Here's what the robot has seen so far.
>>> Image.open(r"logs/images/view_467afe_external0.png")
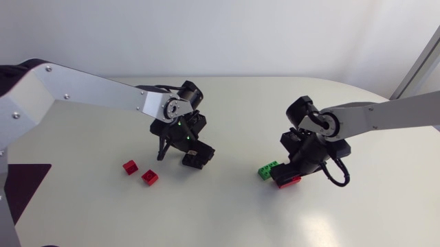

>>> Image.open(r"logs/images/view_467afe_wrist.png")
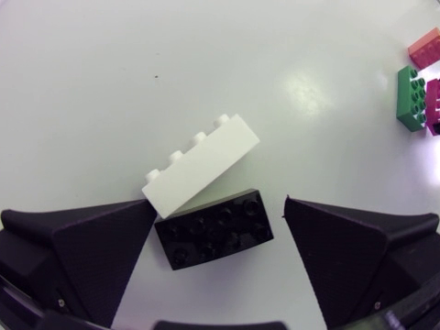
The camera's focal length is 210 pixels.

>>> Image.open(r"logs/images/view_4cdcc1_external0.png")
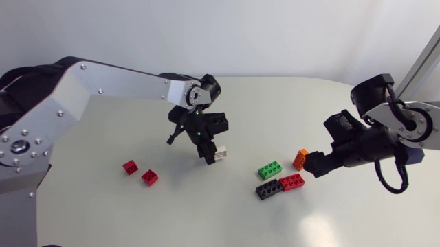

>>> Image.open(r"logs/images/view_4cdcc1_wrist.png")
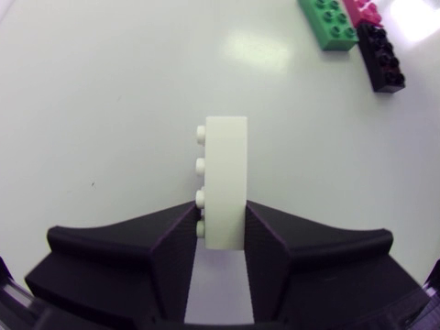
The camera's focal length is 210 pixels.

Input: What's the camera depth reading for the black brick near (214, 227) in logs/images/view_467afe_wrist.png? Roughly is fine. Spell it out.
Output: Four inches.
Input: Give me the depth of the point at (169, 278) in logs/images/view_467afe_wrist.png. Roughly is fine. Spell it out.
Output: Five inches.
